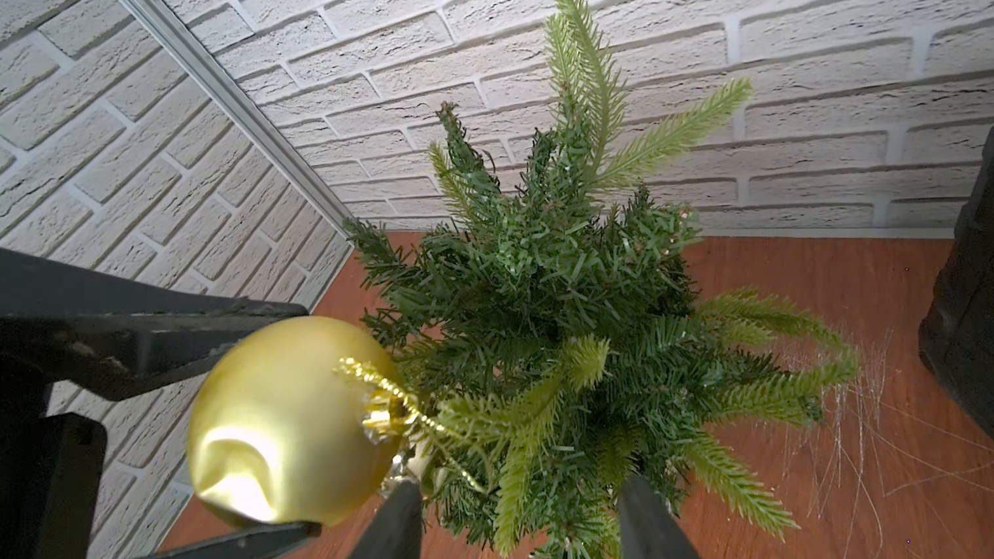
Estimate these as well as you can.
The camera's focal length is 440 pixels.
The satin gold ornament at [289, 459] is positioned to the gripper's left.
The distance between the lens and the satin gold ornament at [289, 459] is 106 mm.
